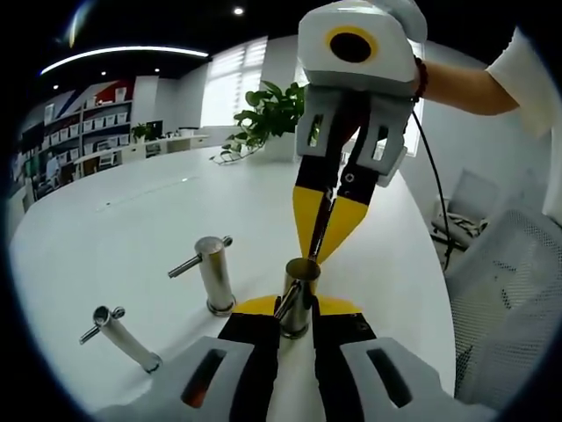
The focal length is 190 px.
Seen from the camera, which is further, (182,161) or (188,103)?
(188,103)

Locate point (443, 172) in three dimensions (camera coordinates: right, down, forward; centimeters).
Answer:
(176.8, -48.7, 161.1)

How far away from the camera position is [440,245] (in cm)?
169.1

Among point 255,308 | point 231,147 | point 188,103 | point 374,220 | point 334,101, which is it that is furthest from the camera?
point 188,103

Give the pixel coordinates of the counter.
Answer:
(132, 220)

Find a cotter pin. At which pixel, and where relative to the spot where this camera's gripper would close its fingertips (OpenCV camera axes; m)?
[321,224], offset (0.015, -0.052, 0.004)

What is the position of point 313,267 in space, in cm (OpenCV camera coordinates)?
(1.3, 3.3, 11.0)

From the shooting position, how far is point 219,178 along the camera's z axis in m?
0.462

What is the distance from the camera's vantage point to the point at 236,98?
2.848 metres

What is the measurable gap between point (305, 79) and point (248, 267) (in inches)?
107.24

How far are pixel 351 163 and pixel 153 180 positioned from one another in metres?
0.520

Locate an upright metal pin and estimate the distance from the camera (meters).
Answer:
(299, 294), 0.100 meters

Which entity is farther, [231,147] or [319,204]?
[231,147]

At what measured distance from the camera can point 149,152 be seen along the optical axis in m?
3.017

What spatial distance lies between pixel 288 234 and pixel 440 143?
2.304 meters

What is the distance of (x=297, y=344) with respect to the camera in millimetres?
112

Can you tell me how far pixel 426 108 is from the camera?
4.879 ft

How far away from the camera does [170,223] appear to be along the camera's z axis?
232 millimetres

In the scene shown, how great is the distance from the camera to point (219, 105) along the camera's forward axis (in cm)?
309.7

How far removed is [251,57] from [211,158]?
3247mm
